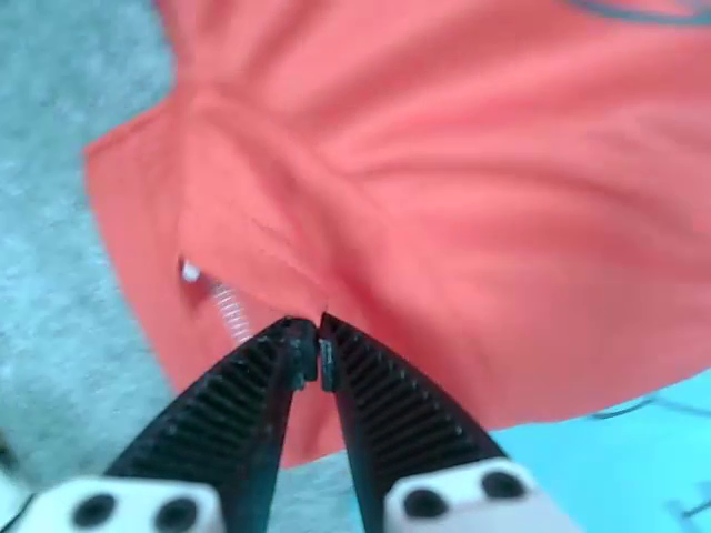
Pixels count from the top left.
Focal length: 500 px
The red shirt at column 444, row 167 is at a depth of 14.3 cm.
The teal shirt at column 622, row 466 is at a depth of 19.3 cm.
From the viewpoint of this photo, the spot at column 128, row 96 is 14.1 cm away.
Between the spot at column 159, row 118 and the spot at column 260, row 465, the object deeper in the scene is the spot at column 159, row 118.
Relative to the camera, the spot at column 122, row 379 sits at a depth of 18.3 cm.
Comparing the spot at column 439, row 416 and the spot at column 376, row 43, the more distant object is the spot at column 376, row 43.
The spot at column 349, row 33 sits 12.9 cm from the camera.
